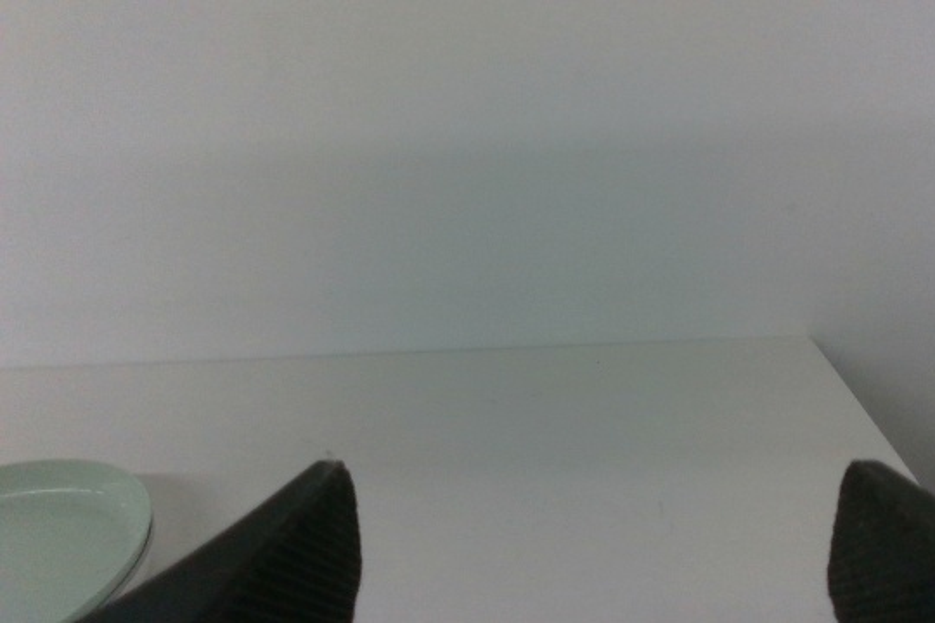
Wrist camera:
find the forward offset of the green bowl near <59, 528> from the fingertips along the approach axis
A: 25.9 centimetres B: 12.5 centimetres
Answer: A: 25.9 centimetres
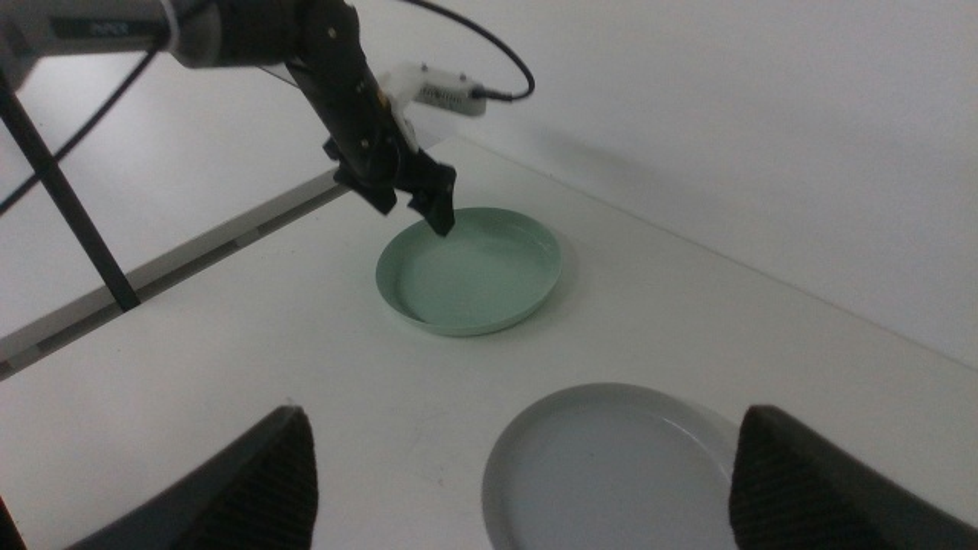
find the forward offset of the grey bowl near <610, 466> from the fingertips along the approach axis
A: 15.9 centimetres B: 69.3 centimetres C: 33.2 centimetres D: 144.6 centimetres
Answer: C: 33.2 centimetres
